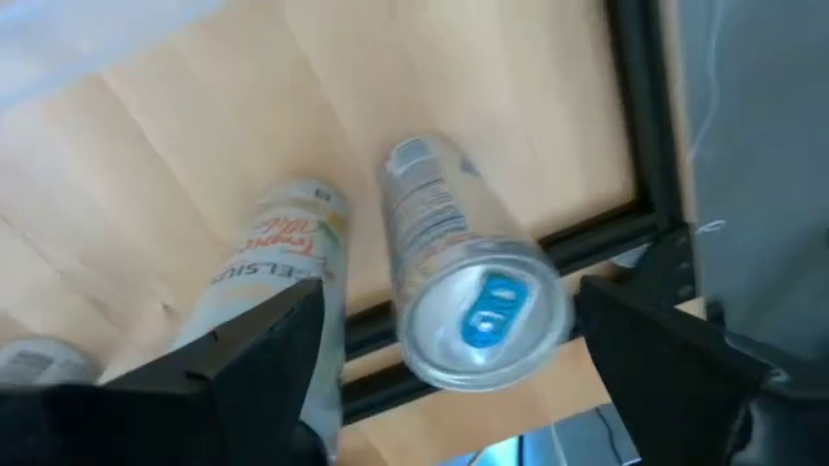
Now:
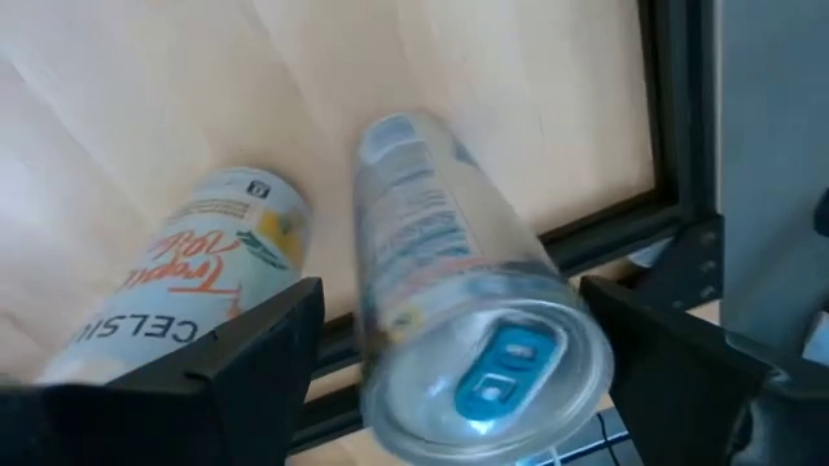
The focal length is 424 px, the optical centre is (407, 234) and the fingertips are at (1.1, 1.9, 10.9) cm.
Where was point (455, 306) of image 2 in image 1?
[458, 260]
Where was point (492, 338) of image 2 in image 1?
[484, 285]
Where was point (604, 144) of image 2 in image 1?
[588, 160]
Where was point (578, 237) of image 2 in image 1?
[570, 241]
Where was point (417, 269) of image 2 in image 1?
[431, 241]
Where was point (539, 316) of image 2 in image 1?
[517, 269]
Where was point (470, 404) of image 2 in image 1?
[472, 335]
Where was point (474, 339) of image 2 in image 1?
[472, 287]
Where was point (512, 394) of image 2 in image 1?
[502, 327]
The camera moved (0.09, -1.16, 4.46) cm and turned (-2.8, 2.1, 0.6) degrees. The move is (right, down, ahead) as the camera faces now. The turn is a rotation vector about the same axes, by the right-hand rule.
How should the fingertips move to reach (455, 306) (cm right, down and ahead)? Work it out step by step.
Same point in image 1: (458, 260)
Lens distortion: small
Without the rotation = (458, 260) rotated by (2.8, -2.1, -0.6) degrees = (442, 239)
Shift in y = 239 − 306 = -67 px
Pixels from centre = 239 − 234 = 5 px
Depth = (focal length × move down − pixels from centre × move ahead) ÷ shift = (424 × (-1.16) − 5 × 4.46) ÷ (-67) = (-491.84 − 22.3) ÷ (-67) = -514.14 ÷ (-67) = 7.7 cm
Right of the camera = (x − centre x) × depth ÷ focal length = (455 − 407) × 7.7 ÷ 424 = 0.9 cm
Down from the camera = (y − centre y) × depth ÷ focal length = (306 − 234) × 7.7 ÷ 424 = 1.3 cm
Offset = (right, down, depth) − fingertips = (0.9, 1.3, 7.7) − (1.1, 1.9, 10.9) = (-0.2, -0.6, -3.2) cm
Would the fingertips close on that exact spot? maybe
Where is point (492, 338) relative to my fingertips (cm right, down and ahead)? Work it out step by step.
Same point in image 1: (484, 285)
Lens distortion: small
Without the rotation = (484, 285) rotated by (2.8, -2.1, -0.6) degrees = (468, 263)
Shift in y = 263 − 338 = -75 px
Pixels from centre = 263 − 234 = 29 px
Depth = (focal length × move down − pixels from centre × move ahead) ÷ shift = (424 × (-1.16) − 29 × 4.46) ÷ (-75) = (-491.84 − 129.34) ÷ (-75) = -621.18 ÷ (-75) = 8.3 cm
Right of the camera = (x − centre x) × depth ÷ focal length = (492 − 407) × 8.3 ÷ 424 = 1.7 cm
Down from the camera = (y − centre y) × depth ÷ focal length = (338 − 234) × 8.3 ÷ 424 = 2.0 cm
Offset = (right, down, depth) − fingertips = (1.7, 2.0, 8.3) − (1.1, 1.9, 10.9) = (0.6, 0.1, -2.6) cm
Would the fingertips close on that exact spot? maybe
